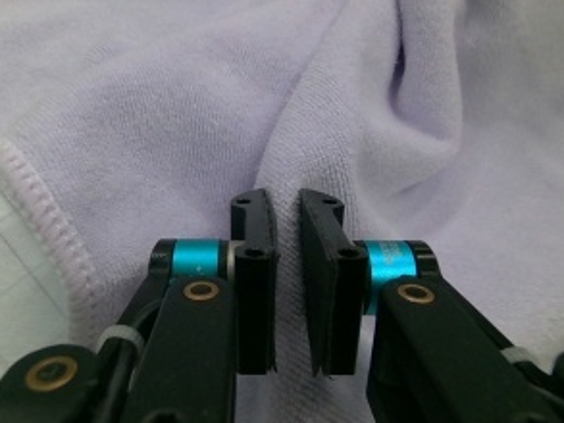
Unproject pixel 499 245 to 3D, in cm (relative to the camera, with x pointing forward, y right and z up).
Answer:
(15.2, 7.5, -1.2)

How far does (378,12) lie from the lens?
0.174 m

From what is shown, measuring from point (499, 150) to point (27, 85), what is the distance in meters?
0.198

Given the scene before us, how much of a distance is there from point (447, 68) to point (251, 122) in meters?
0.085

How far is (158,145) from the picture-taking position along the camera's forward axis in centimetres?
13.7

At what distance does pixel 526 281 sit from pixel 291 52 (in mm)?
117

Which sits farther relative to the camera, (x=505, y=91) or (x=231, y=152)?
(x=505, y=91)

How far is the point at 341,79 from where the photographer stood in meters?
0.145

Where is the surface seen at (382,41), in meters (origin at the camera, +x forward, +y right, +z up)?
(0.172, 0.040, 0.069)

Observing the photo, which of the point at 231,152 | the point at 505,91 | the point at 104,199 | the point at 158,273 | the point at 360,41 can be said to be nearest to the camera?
the point at 158,273

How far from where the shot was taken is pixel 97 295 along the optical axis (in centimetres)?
9.5

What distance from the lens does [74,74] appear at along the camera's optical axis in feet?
0.558

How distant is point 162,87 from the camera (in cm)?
14.7

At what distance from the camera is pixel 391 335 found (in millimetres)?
69

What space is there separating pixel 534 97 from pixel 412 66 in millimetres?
59

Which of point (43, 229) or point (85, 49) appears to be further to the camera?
point (85, 49)

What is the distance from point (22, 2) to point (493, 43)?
0.217 m

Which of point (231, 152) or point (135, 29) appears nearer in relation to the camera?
point (231, 152)

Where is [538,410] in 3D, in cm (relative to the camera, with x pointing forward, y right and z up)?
(5.1, 2.9, -2.3)

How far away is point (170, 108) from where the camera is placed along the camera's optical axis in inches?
5.62

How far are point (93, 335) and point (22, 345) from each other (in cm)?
4.0

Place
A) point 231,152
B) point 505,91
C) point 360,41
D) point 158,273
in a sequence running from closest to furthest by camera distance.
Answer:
point 158,273 → point 231,152 → point 360,41 → point 505,91

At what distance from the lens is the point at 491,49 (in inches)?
7.30
